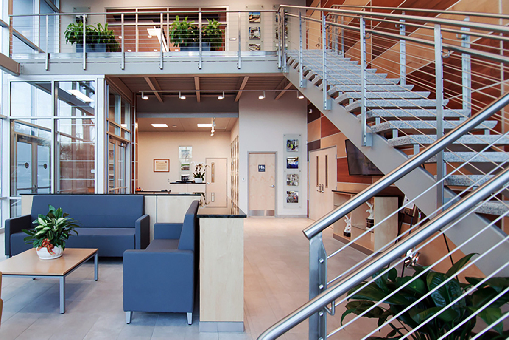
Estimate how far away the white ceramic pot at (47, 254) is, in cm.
334.8
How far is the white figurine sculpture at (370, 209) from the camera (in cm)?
523.4
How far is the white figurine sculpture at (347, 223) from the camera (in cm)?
601.4
